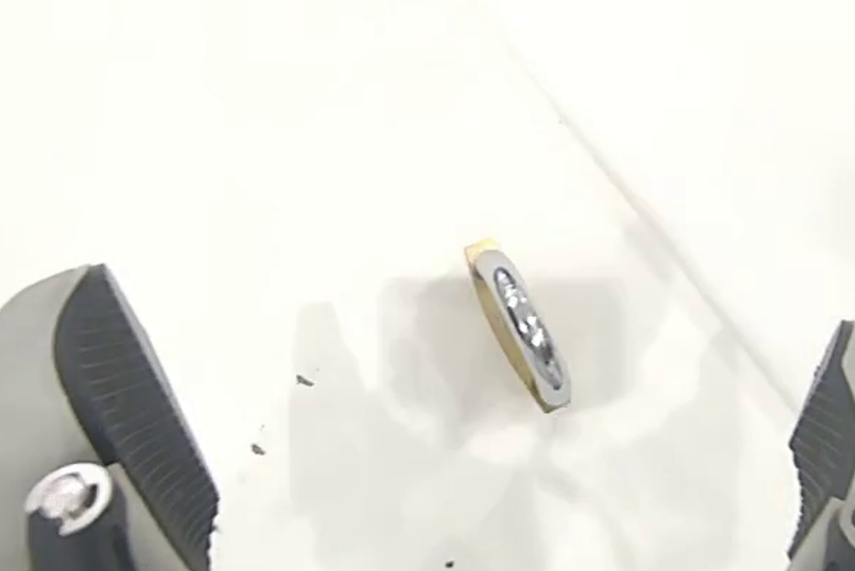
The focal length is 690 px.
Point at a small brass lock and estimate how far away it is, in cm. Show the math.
Location: (527, 334)
Edges: (477, 243), (559, 408)
Span in the image = √((559 − 477)² + (408 − 243)²) = 184 px
Real span ≈ 5.1 cm
Depth = focal length × real span / span in the image = 690 × 5.1 / 184 = 19.1 cm
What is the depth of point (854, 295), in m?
0.200
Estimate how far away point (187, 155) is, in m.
0.196
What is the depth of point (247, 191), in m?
0.196
